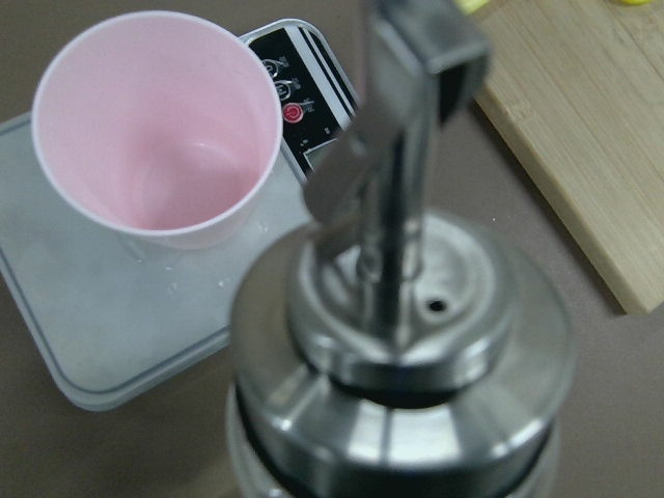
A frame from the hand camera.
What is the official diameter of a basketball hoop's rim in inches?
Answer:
18 inches
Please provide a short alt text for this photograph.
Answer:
A metal pourer top in the foreground, with a pink cup on a grey scale and a wooden board behind it.
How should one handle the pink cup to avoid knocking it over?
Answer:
Grip it gently around its sides and lift it straight up.
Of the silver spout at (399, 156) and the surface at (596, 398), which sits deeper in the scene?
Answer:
The surface at (596, 398).
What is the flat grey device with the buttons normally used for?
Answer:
Weighing items
